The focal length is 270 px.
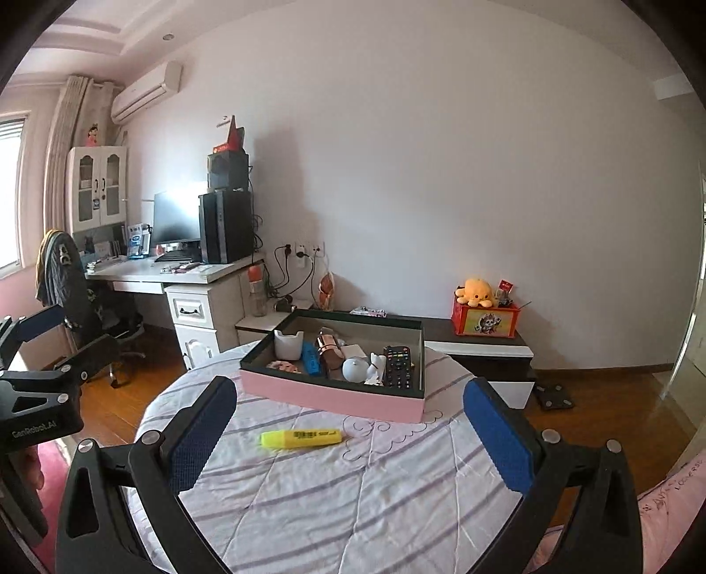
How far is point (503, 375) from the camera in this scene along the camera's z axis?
1109 millimetres

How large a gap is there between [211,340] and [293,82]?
1499mm

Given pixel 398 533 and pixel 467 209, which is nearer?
pixel 398 533

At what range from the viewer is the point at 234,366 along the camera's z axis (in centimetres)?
46.7

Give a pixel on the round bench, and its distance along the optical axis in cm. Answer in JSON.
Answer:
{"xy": [353, 507], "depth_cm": 22.4}

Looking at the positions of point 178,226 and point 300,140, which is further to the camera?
point 178,226

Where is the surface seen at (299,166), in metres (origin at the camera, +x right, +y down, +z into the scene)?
(-0.265, -0.747, 1.350)

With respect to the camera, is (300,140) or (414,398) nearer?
(414,398)

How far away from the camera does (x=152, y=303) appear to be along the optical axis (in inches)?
75.53

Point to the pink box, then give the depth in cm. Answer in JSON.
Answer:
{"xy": [331, 397], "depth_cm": 36.5}

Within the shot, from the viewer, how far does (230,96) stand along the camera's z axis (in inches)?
49.75

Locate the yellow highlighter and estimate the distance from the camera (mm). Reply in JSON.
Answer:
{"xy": [301, 439], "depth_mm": 307}

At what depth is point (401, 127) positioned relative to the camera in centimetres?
118.6

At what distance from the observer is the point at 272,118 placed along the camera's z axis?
1.283 metres

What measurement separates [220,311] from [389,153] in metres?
1.142

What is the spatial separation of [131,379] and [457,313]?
82.13 inches

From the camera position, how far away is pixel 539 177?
1.099m

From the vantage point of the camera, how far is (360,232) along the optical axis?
1407mm

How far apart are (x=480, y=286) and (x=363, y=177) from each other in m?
0.804

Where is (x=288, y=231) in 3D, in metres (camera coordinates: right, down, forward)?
(-0.335, -0.399, 1.481)
